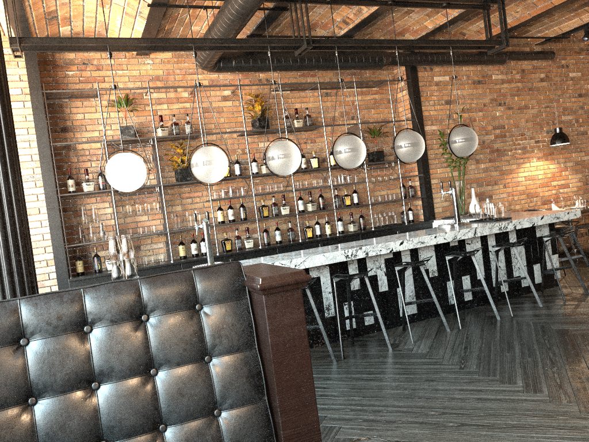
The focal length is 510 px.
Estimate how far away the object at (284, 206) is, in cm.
684.6
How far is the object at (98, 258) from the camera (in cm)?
591.8
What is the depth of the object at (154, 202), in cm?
627.6
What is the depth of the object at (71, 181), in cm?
588.2
